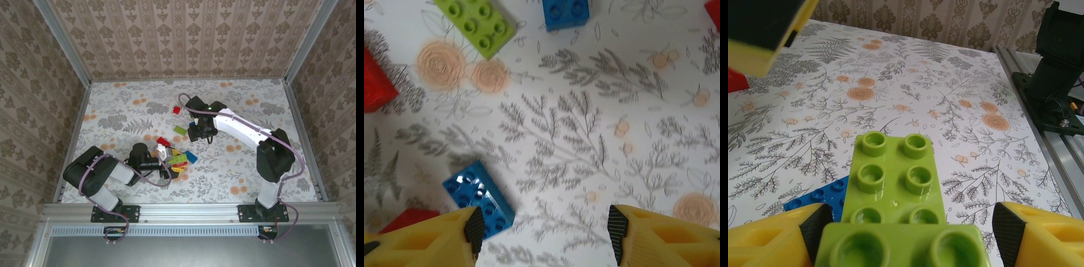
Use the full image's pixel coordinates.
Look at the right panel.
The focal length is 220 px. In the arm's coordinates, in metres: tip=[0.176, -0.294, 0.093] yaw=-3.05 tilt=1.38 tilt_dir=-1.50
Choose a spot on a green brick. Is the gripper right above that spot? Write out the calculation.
Green brick: pixel (900, 244)
Where the gripper would land: (911, 213)
Error right in the picture ~ -0.006 m
Error up in the picture ~ -0.028 m
Picture right, in the arm's axes = (cos(yaw), sin(yaw)) = (cos(-3.05), sin(-3.05)) = (-0.996, -0.091)
Picture up, in the arm's axes = (-sin(yaw), cos(yaw)) = (0.091, -0.996)
Move = error right * picture right + error up * picture up = -0.006 * (-0.996, -0.091) + (-0.028) * (0.091, -0.996) = (0.003, 0.028) m
New position = tip + move = (0.176, -0.294) + (0.003, 0.028) = (0.179, -0.266) m
Distance to move = sqrt(0.003**2 + 0.028**2) = 0.028 m
Lined up (within 0.02 m)? 0.028 >= 0.02, so no
